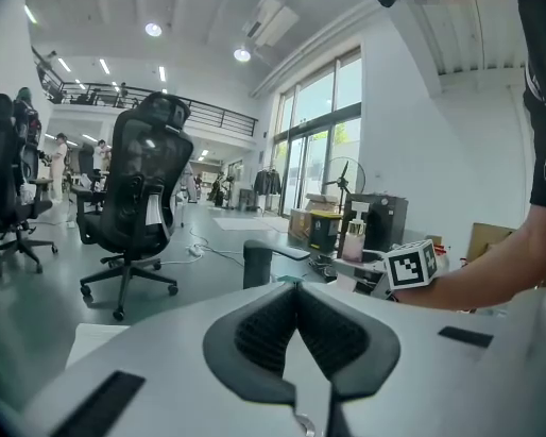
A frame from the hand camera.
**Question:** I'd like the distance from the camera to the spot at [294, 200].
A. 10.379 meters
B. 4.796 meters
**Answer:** B.

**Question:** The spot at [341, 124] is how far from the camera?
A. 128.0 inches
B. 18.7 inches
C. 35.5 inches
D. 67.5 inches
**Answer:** A.

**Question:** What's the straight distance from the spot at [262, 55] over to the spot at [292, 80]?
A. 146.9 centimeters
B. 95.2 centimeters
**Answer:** A.

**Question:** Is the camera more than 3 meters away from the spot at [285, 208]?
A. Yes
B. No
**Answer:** A.

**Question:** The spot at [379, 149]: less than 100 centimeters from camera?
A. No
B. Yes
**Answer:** A.

